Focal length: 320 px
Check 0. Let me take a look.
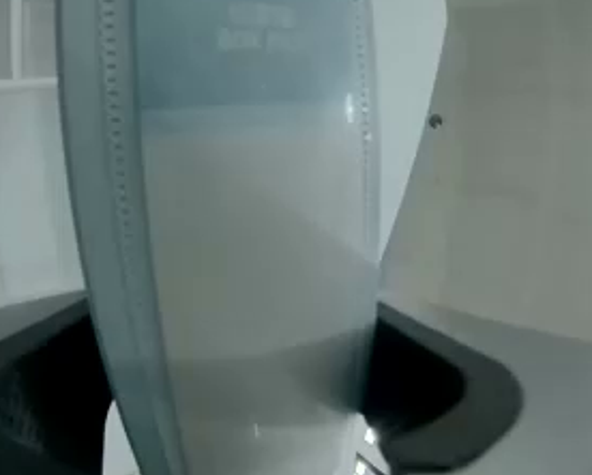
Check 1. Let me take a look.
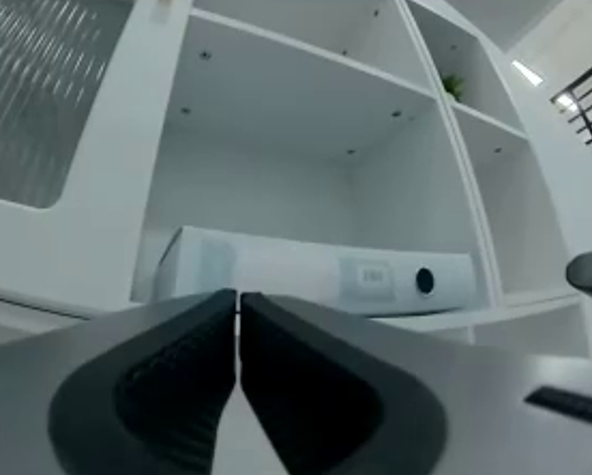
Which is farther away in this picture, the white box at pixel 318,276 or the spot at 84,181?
the white box at pixel 318,276

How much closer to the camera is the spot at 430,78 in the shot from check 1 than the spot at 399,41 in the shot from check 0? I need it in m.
1.28 m

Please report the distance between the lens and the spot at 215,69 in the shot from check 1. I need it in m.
roughly 0.38 m

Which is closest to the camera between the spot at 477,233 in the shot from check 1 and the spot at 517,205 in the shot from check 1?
the spot at 477,233 in the shot from check 1

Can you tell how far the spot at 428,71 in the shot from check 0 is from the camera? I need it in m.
roughly 2.09 m

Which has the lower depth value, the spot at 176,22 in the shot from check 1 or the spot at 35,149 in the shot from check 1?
the spot at 35,149 in the shot from check 1

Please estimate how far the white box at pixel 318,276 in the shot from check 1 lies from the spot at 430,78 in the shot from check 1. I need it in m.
roughly 0.40 m

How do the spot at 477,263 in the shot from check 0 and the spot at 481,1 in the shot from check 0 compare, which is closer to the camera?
the spot at 481,1 in the shot from check 0

